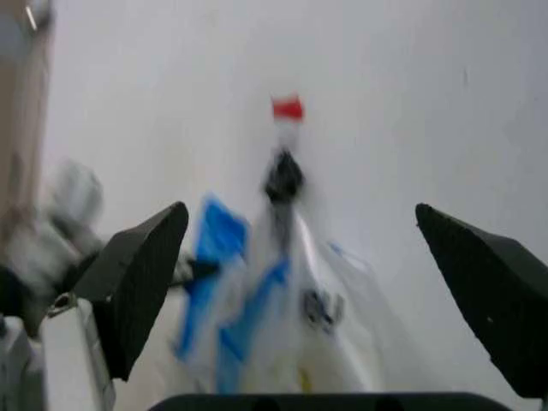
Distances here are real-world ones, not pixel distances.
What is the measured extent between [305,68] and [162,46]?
0.358m

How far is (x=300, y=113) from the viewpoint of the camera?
0.477 meters

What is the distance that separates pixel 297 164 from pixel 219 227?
0.193m

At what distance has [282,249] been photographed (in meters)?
0.458

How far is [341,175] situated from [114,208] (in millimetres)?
538

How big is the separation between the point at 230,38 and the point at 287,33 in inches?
4.83

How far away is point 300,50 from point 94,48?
60.4 centimetres

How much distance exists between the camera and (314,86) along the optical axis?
0.469 meters

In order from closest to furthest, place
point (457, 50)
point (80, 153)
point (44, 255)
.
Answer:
1. point (44, 255)
2. point (457, 50)
3. point (80, 153)

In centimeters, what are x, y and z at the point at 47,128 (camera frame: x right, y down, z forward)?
(-67.3, -18.0, 82.3)

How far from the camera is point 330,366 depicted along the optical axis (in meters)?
0.346

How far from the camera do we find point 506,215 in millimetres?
344

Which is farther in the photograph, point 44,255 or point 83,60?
point 83,60

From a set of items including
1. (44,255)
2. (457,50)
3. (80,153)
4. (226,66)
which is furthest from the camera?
(80,153)

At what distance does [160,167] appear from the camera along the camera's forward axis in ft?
1.993

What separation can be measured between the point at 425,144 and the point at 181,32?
1.704 ft

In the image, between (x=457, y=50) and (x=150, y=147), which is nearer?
(x=457, y=50)

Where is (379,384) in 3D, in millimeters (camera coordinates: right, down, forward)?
(125, 152, 318)

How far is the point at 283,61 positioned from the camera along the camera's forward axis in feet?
1.632

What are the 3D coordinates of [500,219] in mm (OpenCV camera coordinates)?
(290, 10, 346)

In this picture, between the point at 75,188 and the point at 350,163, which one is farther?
the point at 350,163

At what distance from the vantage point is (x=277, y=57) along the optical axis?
1.651 ft

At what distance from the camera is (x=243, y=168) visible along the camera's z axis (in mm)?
516
